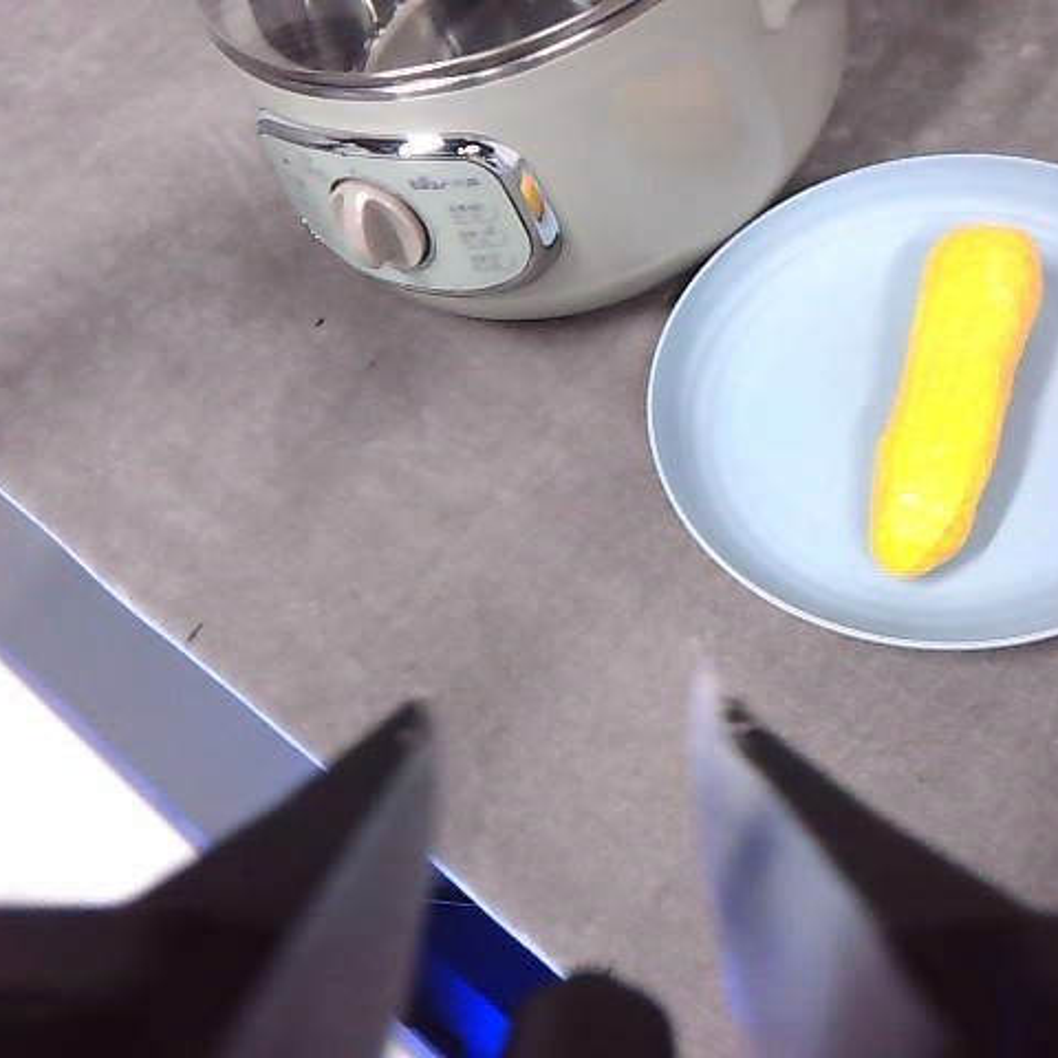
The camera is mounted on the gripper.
For this image, determine the depth of the corn. Roughly is fine.
From the lens, the corn is about 33cm away.

Longest visible extent of the corn? Roughly is fine.
In the real world, the longest dimension of the corn is about 13cm.

